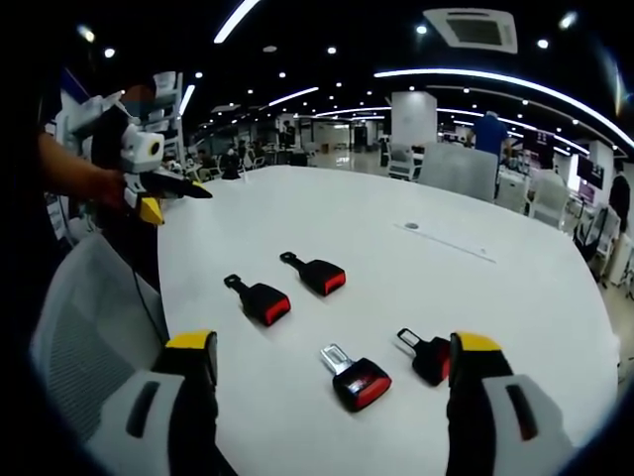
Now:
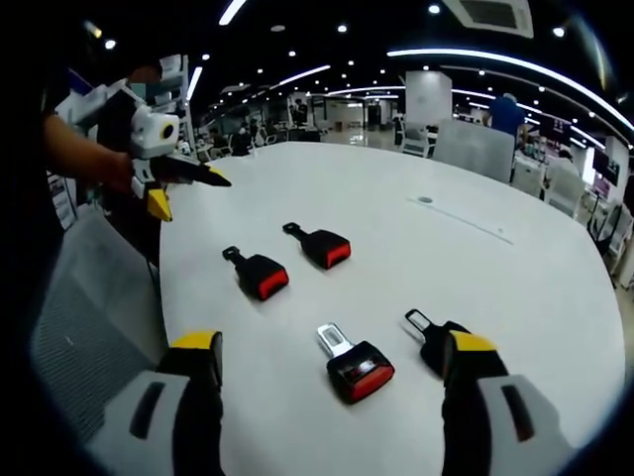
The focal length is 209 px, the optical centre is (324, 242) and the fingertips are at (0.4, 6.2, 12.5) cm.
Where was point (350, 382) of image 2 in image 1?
[354, 392]
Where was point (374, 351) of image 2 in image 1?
[373, 366]
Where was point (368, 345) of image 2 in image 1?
[366, 361]
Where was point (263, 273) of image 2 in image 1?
[267, 301]
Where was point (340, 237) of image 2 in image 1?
[335, 266]
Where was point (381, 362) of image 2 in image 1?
[380, 374]
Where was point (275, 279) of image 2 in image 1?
[279, 306]
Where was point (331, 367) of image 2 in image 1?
[336, 382]
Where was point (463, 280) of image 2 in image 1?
[448, 299]
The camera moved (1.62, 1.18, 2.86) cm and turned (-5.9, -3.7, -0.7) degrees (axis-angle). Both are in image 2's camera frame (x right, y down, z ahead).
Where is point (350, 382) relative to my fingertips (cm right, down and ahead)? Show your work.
Same point in image 1: (354, 392)
Lens distortion: too large to triangulate
Depth by eye ≈ 14.3 cm
Right of the camera ≈ 2.1 cm
Down from the camera ≈ 11.5 cm
From the fingertips = (right, down, depth) - fingertips = (2.1, 11.5, 14.3) - (0.4, 6.2, 12.5) = (1.7, 5.3, 1.8) cm
Between the fingers? no
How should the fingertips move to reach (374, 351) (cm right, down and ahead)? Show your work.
Same point in image 1: (373, 366)
Lens distortion: too large to triangulate
Depth by eye ≈ 16.4 cm
Right of the camera ≈ 4.4 cm
Down from the camera ≈ 9.7 cm
From the fingertips = (right, down, depth) - fingertips = (4.4, 9.7, 16.4) - (0.4, 6.2, 12.5) = (4.0, 3.5, 3.9) cm
Between the fingers? no
